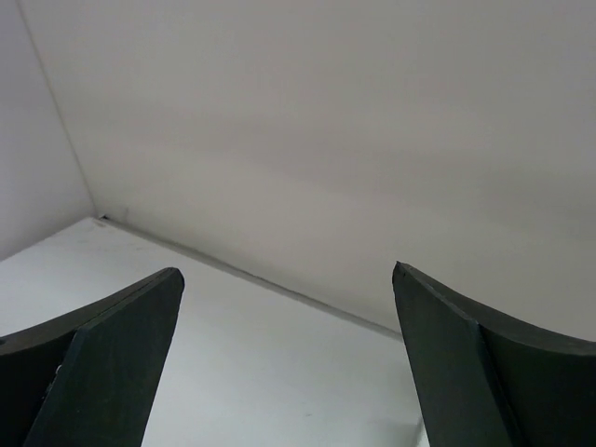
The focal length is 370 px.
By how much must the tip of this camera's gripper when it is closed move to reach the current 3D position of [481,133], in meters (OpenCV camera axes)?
(0.203, -0.120, 0.248)

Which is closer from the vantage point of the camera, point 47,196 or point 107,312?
point 107,312

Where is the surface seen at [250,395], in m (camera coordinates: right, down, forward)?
(-0.066, 0.225, 0.487)

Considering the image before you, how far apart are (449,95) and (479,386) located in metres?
0.381

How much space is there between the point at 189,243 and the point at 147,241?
91 millimetres

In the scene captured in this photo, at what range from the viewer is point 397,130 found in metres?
0.440

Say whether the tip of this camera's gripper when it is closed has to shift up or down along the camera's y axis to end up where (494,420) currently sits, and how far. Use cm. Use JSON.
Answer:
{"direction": "down", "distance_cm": 2.0}

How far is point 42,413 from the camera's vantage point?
7.0 cm

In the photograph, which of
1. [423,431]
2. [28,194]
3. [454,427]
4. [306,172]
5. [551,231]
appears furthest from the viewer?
[28,194]

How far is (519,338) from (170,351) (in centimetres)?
55.1

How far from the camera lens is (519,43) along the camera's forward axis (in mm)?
343

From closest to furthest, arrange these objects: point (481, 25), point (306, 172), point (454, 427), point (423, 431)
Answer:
1. point (454, 427)
2. point (481, 25)
3. point (423, 431)
4. point (306, 172)

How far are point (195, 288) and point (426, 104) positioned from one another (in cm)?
48.1

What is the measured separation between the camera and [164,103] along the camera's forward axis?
23.86 inches

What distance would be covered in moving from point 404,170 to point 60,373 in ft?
1.437

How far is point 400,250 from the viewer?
52.3 centimetres

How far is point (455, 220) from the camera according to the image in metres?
0.461

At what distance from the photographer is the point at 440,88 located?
39.4cm

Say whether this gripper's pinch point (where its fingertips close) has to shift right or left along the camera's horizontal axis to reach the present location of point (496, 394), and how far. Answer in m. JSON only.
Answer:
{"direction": "right", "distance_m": 0.044}

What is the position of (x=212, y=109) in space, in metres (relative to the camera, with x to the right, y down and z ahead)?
(-0.133, -0.178, 0.561)

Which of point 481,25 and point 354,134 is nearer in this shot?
point 481,25

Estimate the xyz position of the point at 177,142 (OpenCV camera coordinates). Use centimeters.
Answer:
(-21.2, -14.6, 63.7)

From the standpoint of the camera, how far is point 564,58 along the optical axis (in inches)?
13.11

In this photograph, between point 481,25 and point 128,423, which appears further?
point 481,25

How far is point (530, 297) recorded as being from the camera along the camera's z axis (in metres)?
0.464

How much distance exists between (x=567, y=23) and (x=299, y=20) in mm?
269

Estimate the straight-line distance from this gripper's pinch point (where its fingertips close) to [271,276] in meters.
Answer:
0.550
